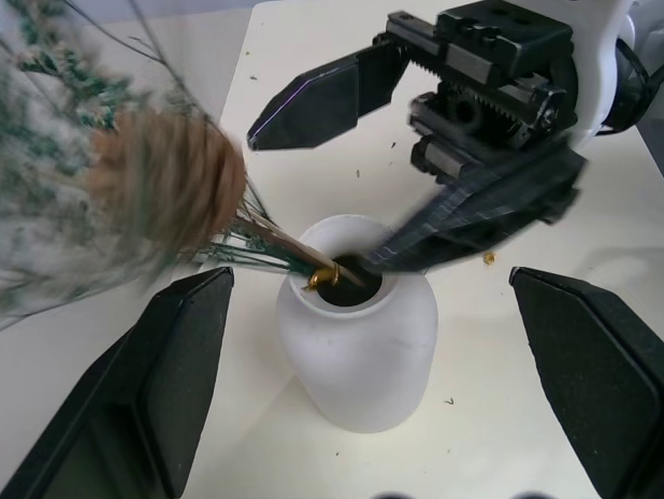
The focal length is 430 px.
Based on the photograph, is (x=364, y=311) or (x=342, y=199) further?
(x=342, y=199)

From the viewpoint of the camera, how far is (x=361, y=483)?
23.4 cm

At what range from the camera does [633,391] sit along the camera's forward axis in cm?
6.4

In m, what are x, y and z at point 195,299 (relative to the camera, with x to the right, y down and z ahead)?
(-0.026, 0.009, 0.079)

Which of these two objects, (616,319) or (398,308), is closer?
(616,319)

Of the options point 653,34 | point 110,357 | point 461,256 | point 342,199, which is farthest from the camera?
point 342,199

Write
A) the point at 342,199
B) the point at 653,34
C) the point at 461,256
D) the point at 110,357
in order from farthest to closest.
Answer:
the point at 342,199 > the point at 653,34 > the point at 461,256 > the point at 110,357

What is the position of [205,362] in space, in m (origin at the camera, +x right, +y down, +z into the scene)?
(-0.025, 0.023, 0.083)

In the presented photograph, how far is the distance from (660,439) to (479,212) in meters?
0.067

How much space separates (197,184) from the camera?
0.372 feet

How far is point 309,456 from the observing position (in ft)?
0.804

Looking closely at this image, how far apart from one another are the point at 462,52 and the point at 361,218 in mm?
67

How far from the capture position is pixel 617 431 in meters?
0.068

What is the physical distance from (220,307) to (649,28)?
7.72 inches

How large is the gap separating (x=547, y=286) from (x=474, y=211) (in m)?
0.032

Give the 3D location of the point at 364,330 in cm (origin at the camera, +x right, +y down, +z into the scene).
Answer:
(1.3, 3.2, 16.5)

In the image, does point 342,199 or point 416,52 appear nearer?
point 416,52

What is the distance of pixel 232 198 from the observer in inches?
4.81

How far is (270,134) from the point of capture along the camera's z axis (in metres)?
0.155

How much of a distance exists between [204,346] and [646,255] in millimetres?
315

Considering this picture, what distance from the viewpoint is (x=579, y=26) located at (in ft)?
0.435

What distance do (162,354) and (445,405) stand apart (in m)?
0.221

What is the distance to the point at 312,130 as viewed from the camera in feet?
0.543
